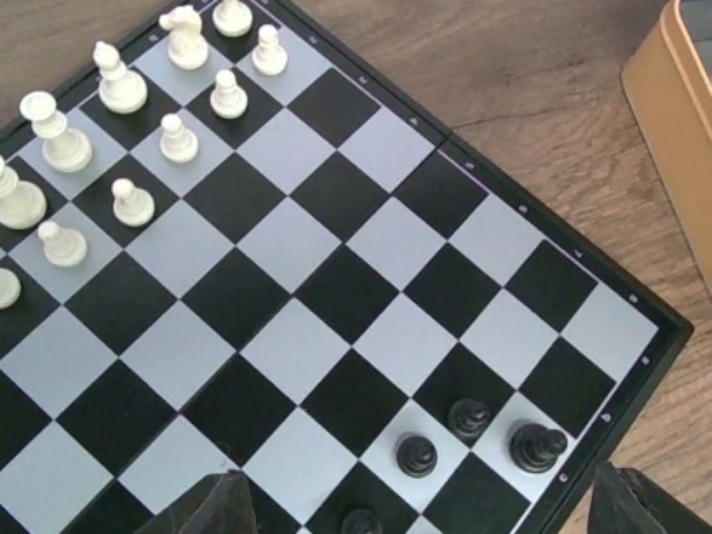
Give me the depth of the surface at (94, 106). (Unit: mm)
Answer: 309
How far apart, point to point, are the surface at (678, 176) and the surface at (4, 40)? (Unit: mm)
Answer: 329
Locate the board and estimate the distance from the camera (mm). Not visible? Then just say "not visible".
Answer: (342, 294), 287mm
